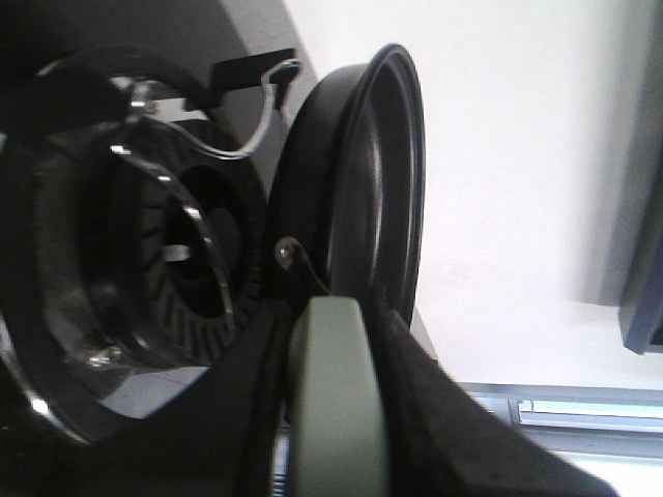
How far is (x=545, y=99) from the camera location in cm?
46.7

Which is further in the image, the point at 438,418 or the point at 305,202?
the point at 305,202

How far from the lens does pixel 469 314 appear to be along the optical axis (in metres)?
0.89

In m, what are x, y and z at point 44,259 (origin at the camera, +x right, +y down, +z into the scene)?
(-0.098, 0.012, 0.175)

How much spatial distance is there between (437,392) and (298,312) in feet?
0.21

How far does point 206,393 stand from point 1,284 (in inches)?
4.71

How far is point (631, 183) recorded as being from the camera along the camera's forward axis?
0.54 m

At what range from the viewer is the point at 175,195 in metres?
0.20

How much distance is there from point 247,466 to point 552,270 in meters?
0.73

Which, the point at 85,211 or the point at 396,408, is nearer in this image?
the point at 396,408

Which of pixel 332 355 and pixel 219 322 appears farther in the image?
pixel 219 322

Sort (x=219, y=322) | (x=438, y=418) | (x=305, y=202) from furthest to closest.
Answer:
1. (x=219, y=322)
2. (x=305, y=202)
3. (x=438, y=418)

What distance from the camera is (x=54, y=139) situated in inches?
6.67

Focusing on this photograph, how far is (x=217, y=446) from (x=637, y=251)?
69.0 centimetres

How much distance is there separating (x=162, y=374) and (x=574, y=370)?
0.98m

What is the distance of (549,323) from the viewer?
0.86 metres

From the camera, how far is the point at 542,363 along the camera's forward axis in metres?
1.00

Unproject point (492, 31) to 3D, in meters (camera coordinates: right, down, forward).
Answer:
(0.131, -0.159, 0.418)

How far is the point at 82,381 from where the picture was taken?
0.19m

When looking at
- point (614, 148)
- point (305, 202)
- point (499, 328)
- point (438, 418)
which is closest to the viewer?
point (438, 418)

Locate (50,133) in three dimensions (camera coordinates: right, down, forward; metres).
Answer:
(-0.092, -0.030, 0.167)

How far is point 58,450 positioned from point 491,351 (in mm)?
930

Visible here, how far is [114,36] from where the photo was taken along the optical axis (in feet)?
0.77
